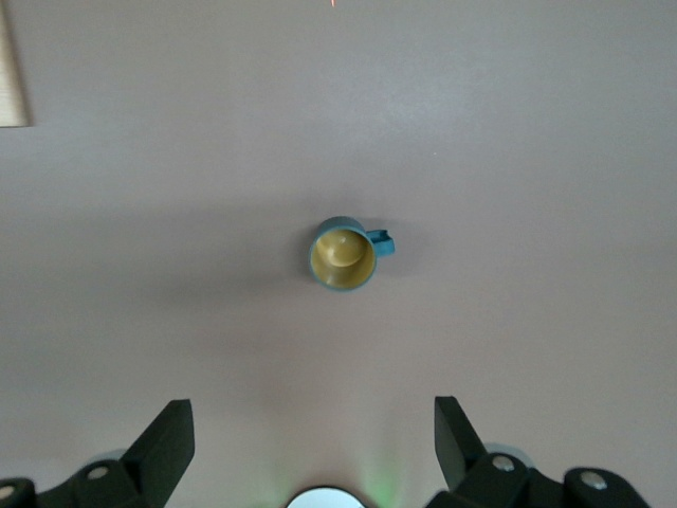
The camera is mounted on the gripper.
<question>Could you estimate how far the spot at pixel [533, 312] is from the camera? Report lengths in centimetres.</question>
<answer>61.4</answer>
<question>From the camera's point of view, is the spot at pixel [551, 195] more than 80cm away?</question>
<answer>nope</answer>
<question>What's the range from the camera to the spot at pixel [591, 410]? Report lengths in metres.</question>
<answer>0.657</answer>
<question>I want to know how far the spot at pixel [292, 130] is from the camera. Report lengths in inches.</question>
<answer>21.6</answer>
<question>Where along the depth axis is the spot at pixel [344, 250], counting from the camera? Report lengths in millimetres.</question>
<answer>579</answer>
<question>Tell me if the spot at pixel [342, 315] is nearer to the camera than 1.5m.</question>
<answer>yep</answer>
